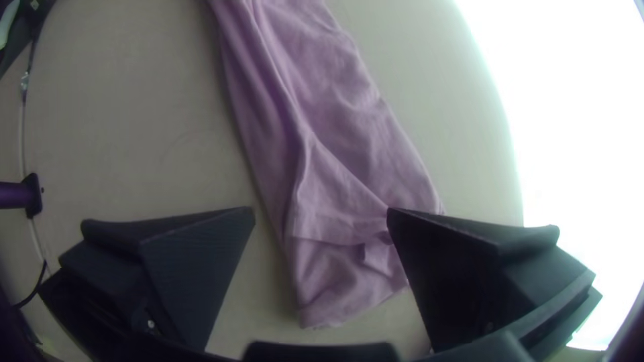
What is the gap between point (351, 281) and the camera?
6.56 inches

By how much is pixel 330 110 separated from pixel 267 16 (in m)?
0.113

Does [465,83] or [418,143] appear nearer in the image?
[418,143]

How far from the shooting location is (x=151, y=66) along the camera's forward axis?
162 millimetres

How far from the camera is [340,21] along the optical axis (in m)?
0.234

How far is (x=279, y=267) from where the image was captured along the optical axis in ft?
0.594

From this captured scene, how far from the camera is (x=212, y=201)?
171 mm

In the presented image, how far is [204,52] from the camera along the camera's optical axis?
181mm

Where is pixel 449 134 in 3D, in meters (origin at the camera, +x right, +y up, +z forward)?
(0.166, 0.025, 0.268)

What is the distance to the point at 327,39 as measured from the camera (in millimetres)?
200

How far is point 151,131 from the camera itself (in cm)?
15.8

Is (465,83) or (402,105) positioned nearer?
(402,105)

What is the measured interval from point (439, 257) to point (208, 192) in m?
0.170

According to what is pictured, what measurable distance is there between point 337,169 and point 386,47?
170 millimetres

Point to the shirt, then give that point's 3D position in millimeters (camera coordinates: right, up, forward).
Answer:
(343, 269), at (17, -95, 172)

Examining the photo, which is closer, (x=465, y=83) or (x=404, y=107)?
(x=404, y=107)

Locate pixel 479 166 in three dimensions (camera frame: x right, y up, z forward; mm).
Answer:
(235, -19, 286)

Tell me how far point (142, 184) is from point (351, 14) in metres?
0.286
